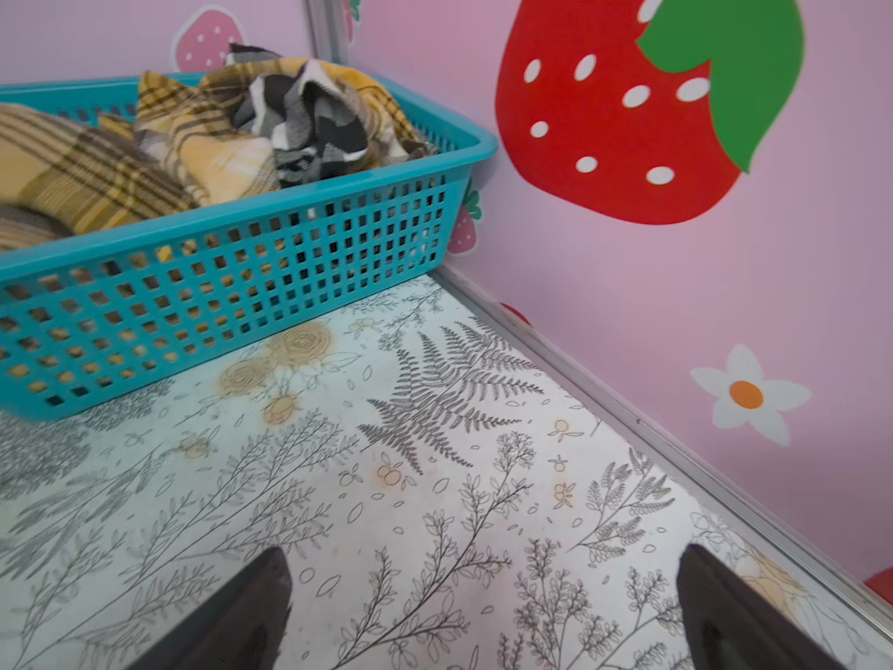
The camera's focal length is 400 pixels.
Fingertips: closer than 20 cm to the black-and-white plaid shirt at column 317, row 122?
No.
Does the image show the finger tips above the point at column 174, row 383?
No.
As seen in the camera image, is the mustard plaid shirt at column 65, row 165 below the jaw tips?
No.
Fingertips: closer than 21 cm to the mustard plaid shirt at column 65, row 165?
No.
